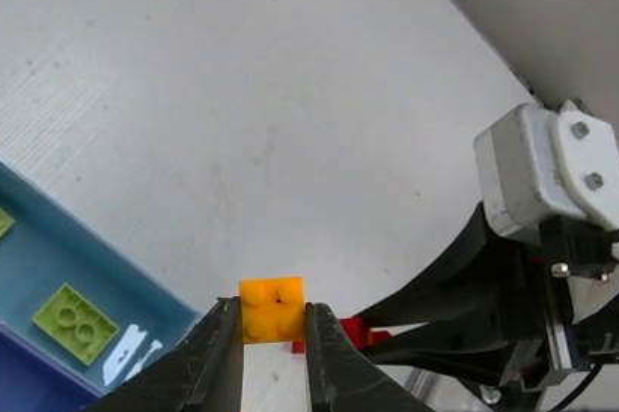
The estimated width of the yellow-green lego at (68, 318) is 3.2 centimetres.
The estimate for the length of the yellow-green lego at (68, 318) is 4.7 centimetres.
